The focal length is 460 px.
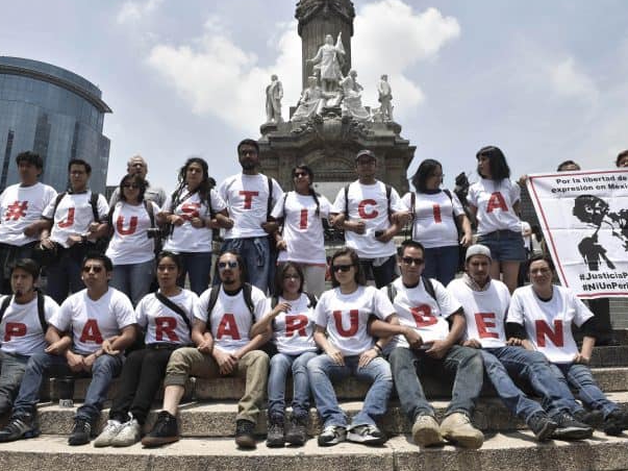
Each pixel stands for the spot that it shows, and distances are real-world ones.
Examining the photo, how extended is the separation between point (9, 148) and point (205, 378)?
3417 inches

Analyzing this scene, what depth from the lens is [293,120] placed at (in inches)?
833

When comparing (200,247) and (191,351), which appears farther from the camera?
(200,247)

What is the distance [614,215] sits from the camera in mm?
6261

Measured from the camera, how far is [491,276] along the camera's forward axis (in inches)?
212

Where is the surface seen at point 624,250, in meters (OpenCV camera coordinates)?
(4.09, 0.20, 6.05)

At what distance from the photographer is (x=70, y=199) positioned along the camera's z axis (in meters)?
6.13

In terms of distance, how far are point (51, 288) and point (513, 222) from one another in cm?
590

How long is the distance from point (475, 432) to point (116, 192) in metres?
5.16

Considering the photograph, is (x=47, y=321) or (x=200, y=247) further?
(x=200, y=247)

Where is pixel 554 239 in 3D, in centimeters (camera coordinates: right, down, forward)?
(326, 5, 622)

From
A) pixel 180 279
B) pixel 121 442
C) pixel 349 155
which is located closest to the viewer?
pixel 121 442

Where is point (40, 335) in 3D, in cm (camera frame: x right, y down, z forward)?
(-287, 104, 493)

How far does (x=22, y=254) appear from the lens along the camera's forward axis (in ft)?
19.6

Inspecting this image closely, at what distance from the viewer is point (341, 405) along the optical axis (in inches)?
176

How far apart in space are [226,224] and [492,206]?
11.1 feet

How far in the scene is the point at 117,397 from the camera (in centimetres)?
423

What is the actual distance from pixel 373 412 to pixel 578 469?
65.5 inches

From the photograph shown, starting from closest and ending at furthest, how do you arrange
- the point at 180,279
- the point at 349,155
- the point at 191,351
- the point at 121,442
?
the point at 121,442 → the point at 191,351 → the point at 180,279 → the point at 349,155

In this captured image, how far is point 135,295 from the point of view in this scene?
223 inches

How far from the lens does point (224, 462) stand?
365cm

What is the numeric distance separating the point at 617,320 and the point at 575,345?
246 inches

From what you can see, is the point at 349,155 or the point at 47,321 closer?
the point at 47,321
